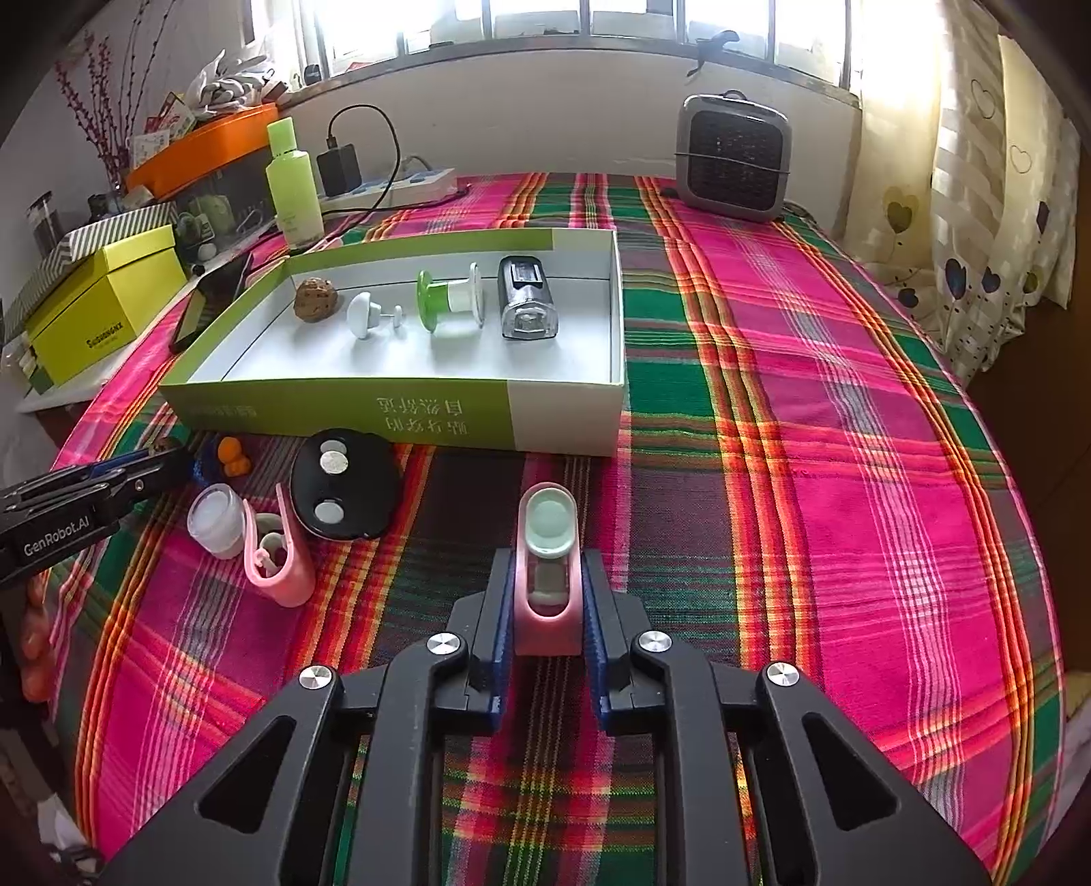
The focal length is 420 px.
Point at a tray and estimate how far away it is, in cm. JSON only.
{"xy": [436, 408], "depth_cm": 14.6}
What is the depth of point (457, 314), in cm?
22.7
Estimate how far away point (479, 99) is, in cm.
45.0
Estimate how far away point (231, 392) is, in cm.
15.2
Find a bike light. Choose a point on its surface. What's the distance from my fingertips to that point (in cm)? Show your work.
Where the fingertips would meet: at (545, 573), depth ≈ 12.9 cm
Bike light: at (530, 300), depth ≈ 19.1 cm
Forward = object depth - fingertip depth = 19.1 - 12.9 = 6.2 cm
Right of the fingertips ≈ -0.7 cm
Down from the fingertips ≈ -11.1 cm
Total distance = sqrt(forward^2 + right^2 + down^2) = sqrt(6.2^2 + (-0.7)^2 + (-11.1)^2) = 12.7 cm
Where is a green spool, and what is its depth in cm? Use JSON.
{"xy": [439, 301], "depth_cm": 20.2}
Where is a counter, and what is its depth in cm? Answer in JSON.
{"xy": [852, 491], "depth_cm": 14.0}
